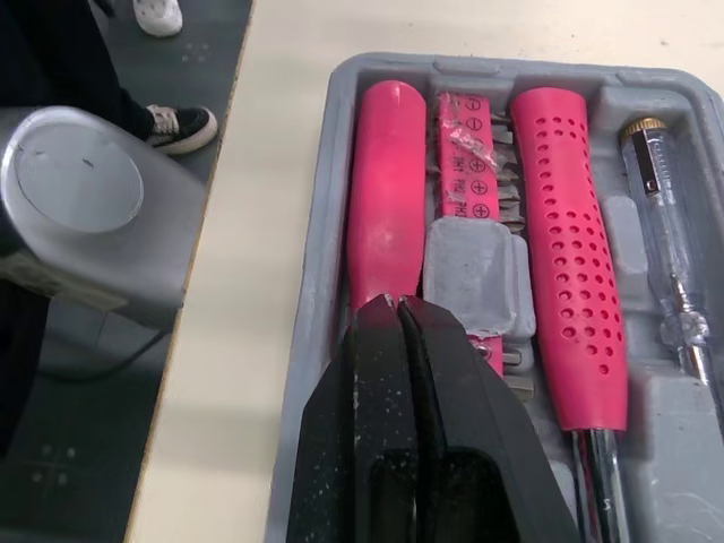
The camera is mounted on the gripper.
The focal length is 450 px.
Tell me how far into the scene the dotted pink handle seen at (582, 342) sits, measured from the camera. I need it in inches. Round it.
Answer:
The dotted pink handle seen at (582, 342) sits about 4 inches away.
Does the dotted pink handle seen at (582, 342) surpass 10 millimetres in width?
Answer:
yes
